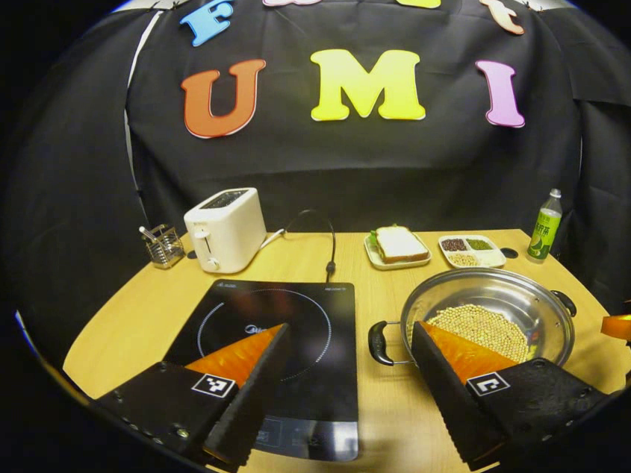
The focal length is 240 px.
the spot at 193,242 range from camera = 47.5 centimetres
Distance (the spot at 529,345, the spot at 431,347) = 28.2 centimetres
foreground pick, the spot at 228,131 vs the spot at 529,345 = The spot at 529,345
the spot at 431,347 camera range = 10.5 centimetres
